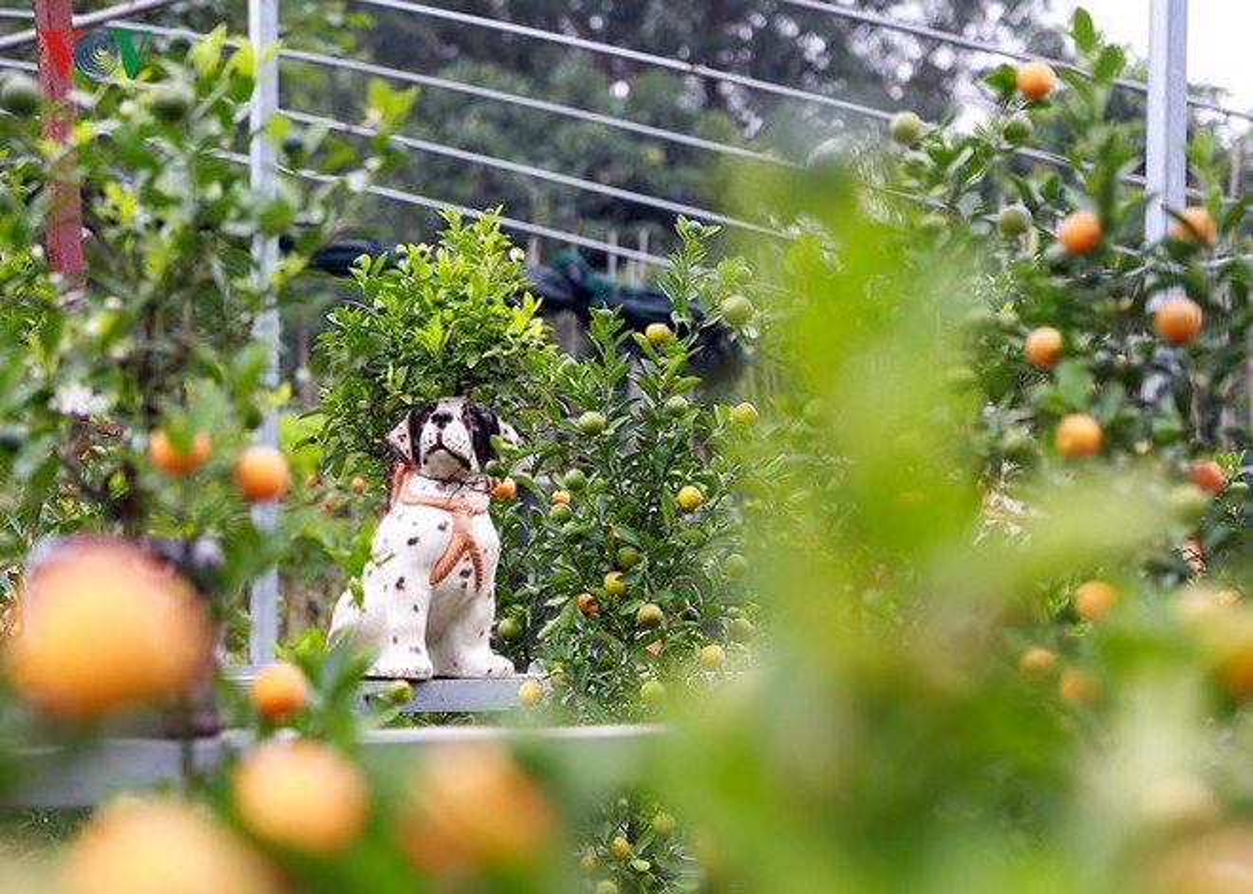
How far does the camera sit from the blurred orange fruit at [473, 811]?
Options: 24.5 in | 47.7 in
24.5 in

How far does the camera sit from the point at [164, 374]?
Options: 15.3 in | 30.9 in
30.9 in

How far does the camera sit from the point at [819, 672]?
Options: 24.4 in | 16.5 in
24.4 in

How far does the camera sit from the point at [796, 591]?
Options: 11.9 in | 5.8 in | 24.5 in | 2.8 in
24.5 in

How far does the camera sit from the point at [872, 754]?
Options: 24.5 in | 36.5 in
24.5 in

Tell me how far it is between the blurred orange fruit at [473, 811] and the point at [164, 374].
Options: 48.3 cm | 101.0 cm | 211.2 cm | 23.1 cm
23.1 cm

